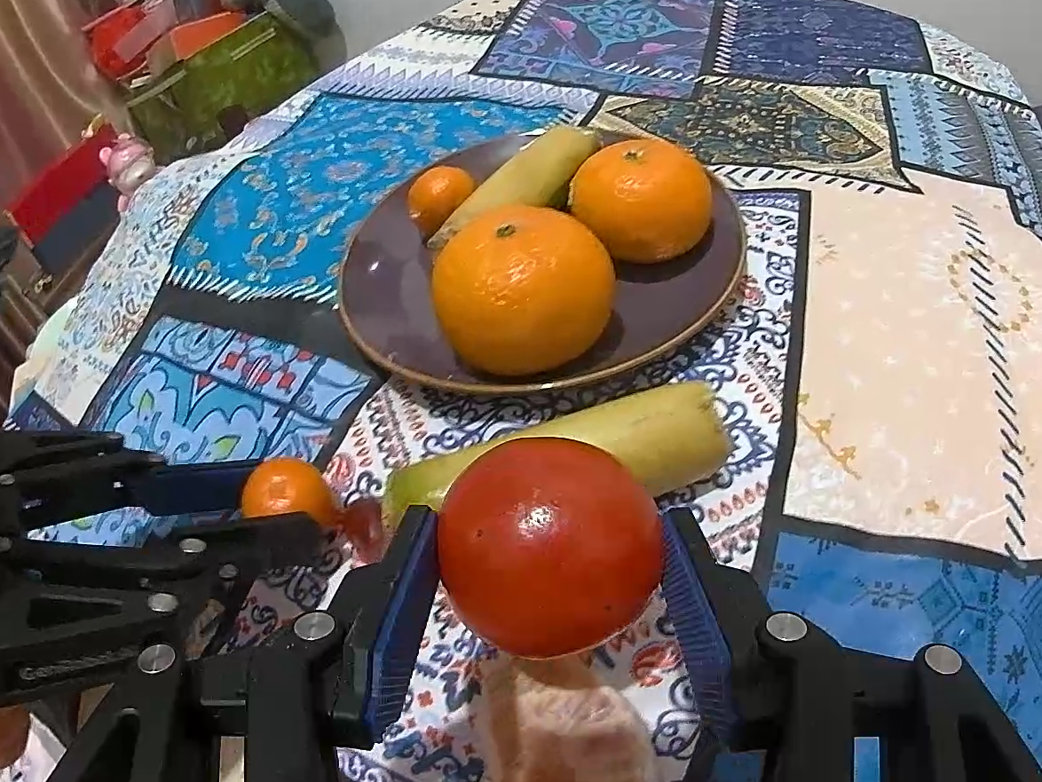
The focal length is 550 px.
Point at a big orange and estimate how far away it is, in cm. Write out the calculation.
Location: (524, 284)
Endpoints: (441, 330), (604, 248)
Span in pixels = sqrt((604 - 441)**2 + (330 - 248)**2) = 182 px
Actual span ~ 6.5 cm
Distance from the camera = focal length * actual span / span in pixels = 550 * 6.5 / 182 = 19.6 cm
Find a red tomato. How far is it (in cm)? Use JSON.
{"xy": [548, 537], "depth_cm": 9.9}
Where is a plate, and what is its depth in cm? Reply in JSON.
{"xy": [667, 304], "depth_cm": 22.5}
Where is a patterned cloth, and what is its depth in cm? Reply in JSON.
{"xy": [927, 365], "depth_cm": 19.6}
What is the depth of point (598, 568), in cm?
9.8
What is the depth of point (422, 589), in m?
0.098
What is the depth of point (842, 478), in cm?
17.8
